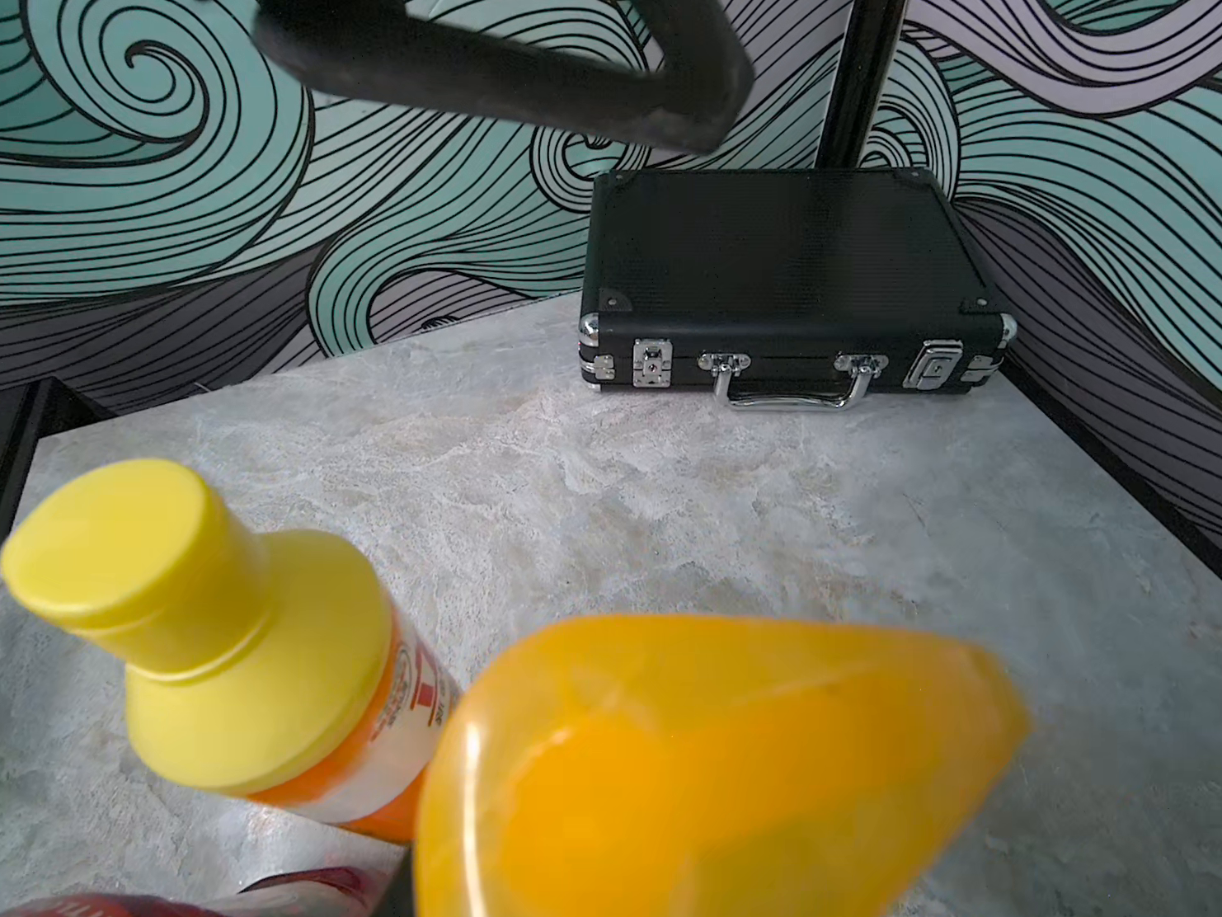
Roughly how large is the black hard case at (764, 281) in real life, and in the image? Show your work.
True span ≈ 29.1 cm
Edges: (585, 281), (989, 281)
Span in pixels = 989 - 585 = 404 px
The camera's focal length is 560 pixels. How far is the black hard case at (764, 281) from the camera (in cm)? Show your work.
Depth = focal length * true span / span in pixels = 560 * 29.1 / 404 = 40.3 cm
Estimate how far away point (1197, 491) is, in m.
0.36
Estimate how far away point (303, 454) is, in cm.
40.8
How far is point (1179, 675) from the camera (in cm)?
30.2
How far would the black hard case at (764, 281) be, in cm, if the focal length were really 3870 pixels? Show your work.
Depth = focal length * true span / span in pixels = 3870 * 29.1 / 404 = 278.8 cm
